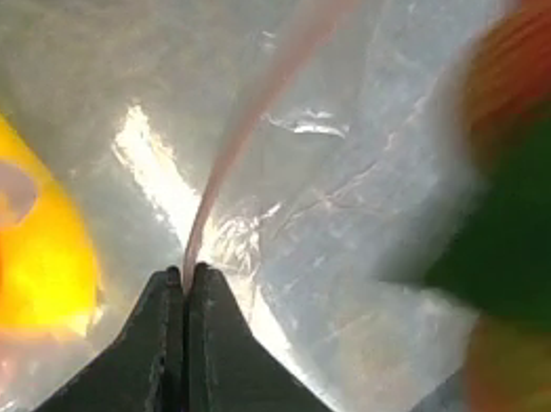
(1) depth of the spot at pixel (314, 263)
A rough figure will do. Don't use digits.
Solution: forty-four centimetres
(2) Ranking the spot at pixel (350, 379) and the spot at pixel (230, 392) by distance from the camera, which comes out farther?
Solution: the spot at pixel (350, 379)
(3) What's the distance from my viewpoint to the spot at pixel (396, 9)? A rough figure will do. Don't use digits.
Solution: forty-four centimetres
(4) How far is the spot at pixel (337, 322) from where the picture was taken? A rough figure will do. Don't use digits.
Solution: forty-five centimetres
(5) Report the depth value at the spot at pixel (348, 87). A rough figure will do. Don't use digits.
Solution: forty-four centimetres
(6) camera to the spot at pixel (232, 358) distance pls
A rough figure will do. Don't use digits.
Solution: ten centimetres
